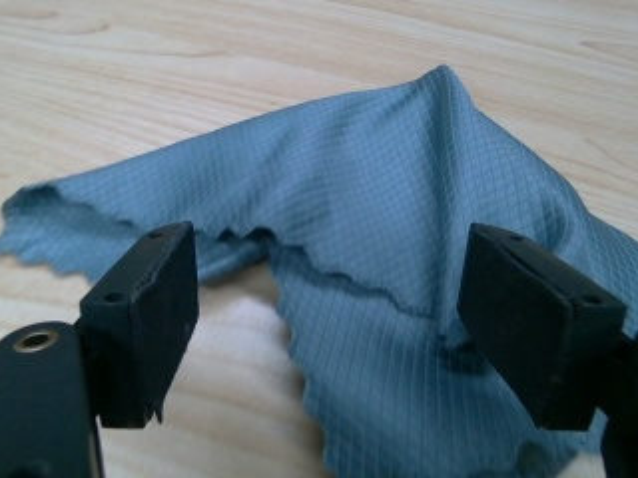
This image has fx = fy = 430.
How far are the cloth located at (391, 210) and the surface at (549, 78) from each other, in centimeters? Leave out the unit.
=> 11.0
How far does the surface at (549, 78) lie from the point of view of this shot, in centimeters? Leave out the unit.
=> 19.2
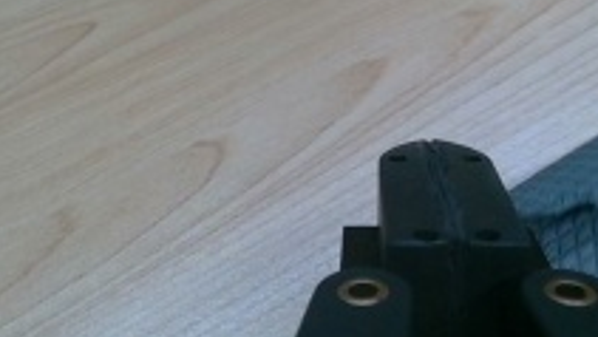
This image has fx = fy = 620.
How far are the surface at (55, 182) and the surface at (341, 80) from each other, in centimeters? Leave out the unit.
=> 8.2
How far does the surface at (168, 259) lie from the point of view of this shot, in centimeters? Leave out the unit.
=> 15.6
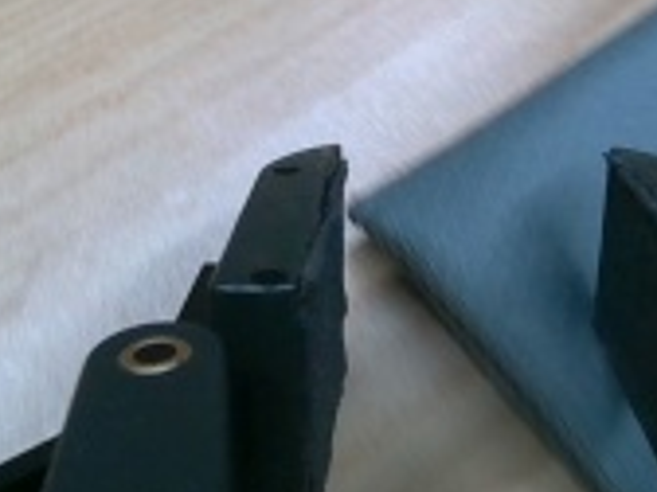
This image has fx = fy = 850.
How far are the surface at (25, 365) and the surface at (545, 154) from each other, in centimeters? Leave out the unit.
=> 7.3
How far does the surface at (29, 76) lie from the point of view of this shot, in centimeters? Leave out the unit.
=> 13.4
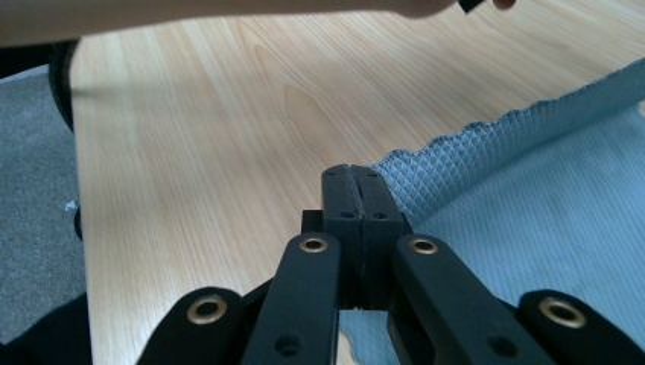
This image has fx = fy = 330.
How far are the surface at (131, 257) and the cloth located at (531, 228) from each other, in centimeters? Leave out the unit.
=> 19.8
How far does the surface at (598, 274) lie from the point of view of this shot, in centimeters? Leave out the unit.
=> 15.2
